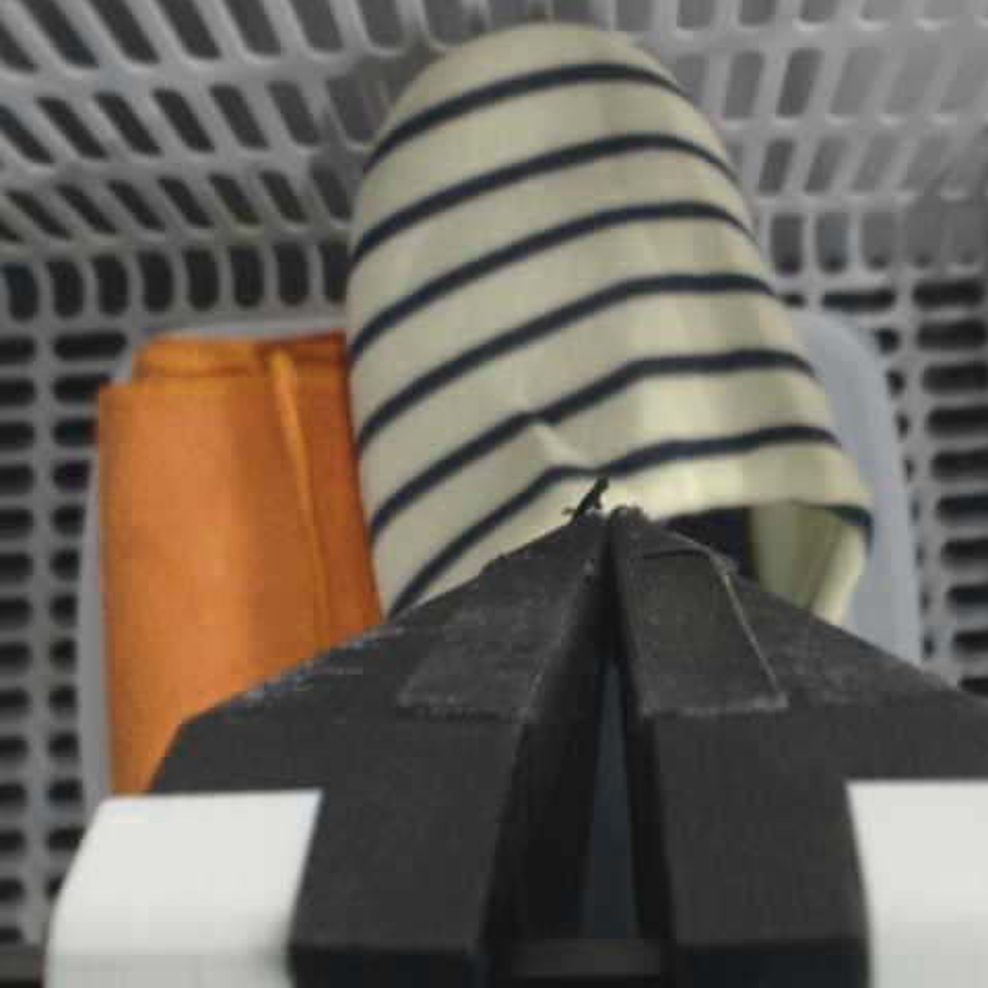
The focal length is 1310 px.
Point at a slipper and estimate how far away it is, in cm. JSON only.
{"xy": [578, 349], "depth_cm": 27.3}
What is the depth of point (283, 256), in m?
0.441
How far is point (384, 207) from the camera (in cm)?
29.8
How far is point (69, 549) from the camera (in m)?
0.437
